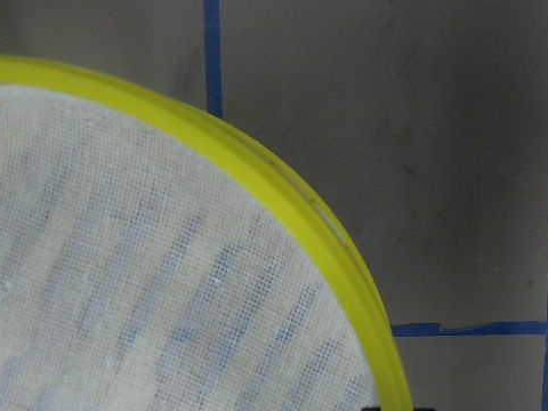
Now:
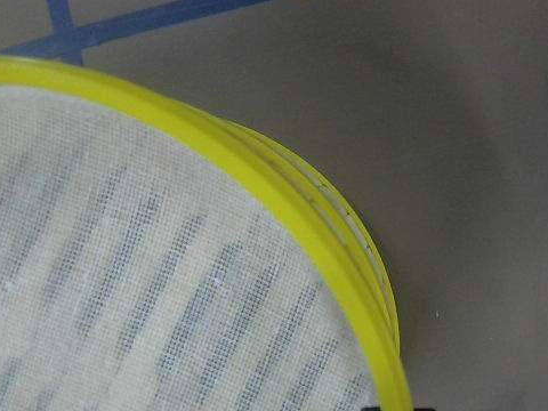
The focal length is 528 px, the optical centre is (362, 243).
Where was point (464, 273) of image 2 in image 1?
hidden
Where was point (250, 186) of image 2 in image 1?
moved
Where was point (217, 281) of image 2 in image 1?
moved
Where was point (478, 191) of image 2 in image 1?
hidden
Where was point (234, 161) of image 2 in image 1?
moved
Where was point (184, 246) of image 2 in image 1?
moved
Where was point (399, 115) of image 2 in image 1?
hidden
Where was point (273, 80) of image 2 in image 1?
out of view
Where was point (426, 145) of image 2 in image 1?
hidden
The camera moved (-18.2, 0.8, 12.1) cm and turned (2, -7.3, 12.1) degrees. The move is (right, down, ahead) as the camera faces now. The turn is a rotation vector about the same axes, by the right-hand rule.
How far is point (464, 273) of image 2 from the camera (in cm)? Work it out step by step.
In image 1: hidden, so can't triangulate
Depth ≈ 25.3 cm
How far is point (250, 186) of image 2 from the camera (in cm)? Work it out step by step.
In image 1: it moved, so can't triangulate
Depth ≈ 12.9 cm
